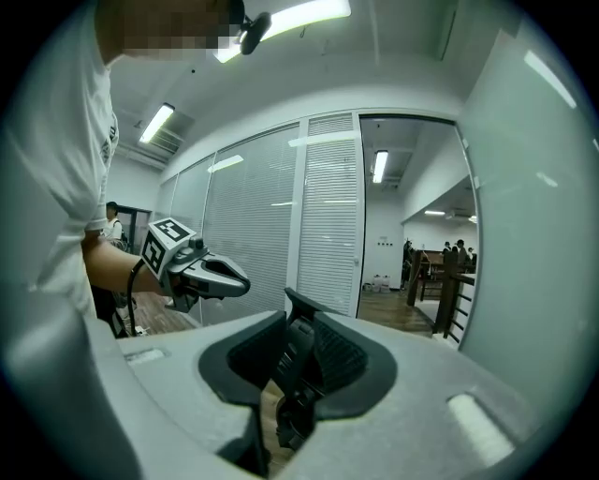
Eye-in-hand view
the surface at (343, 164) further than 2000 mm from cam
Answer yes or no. no
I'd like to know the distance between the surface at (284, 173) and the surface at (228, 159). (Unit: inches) 36.8
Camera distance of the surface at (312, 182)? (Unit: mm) 1117
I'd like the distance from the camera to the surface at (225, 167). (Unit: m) 1.566
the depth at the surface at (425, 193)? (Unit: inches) 96.6
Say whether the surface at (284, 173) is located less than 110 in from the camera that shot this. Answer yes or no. yes
